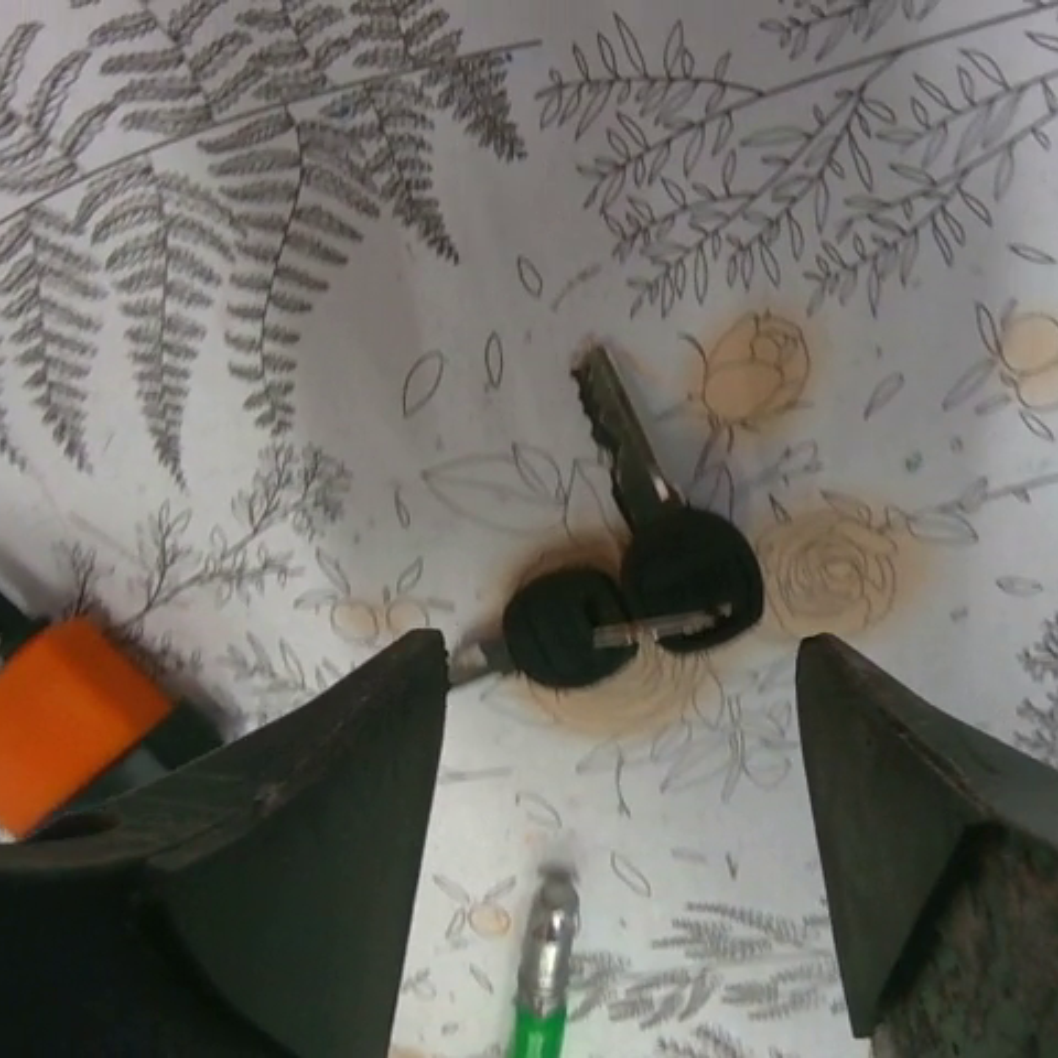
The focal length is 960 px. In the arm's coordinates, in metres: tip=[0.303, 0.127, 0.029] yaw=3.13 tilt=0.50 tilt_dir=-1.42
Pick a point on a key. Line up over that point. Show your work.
Key: pixel (691, 567)
Where the gripper would land: (630, 610)
Gap right in the image ~ 0.010 m
Gap up in the image ~ 0.009 m
Image right, in the arm's axes = (cos(yaw), sin(yaw)) = (cos(3.13), sin(3.13)) = (-1.000, 0.012)
Image up, in the arm's axes = (-sin(yaw), cos(yaw)) = (-0.012, -1.000)
Move = gap right * image right + gap up * image up = 0.010 * (-1.000, 0.012) + 0.009 * (-0.012, -1.000) = (-0.010, -0.009) m
Goal = tip + move = (0.303, 0.127) + (-0.010, -0.009) = (0.293, 0.118) m
Length of the move = sqrt((-0.010)**2 + (-0.009)**2) = 0.013 m
Lined up before the move (within 0.02 m)? 0.013 < 0.02, so yes
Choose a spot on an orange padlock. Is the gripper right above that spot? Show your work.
Orange padlock: pixel (29, 737)
Where the gripper would land: (630, 610)
Gap right in the image ~ -0.111 m
Gap up in the image ~ -0.024 m
Image right, in the arm's axes = (cos(yaw), sin(yaw)) = (cos(3.13), sin(3.13)) = (-1.000, 0.012)
Image up, in the arm's axes = (-sin(yaw), cos(yaw)) = (-0.012, -1.000)
Move = gap right * image right + gap up * image up = -0.111 * (-1.000, 0.012) + (-0.024) * (-0.012, -1.000) = (0.111, 0.023) m
Goal = tip + move = (0.303, 0.127) + (0.111, 0.023) = (0.414, 0.150) m
Length of the move = sqrt(0.111**2 + 0.023**2) = 0.113 m
Lined up (within 0.02 m)? 0.113 >= 0.02, so no
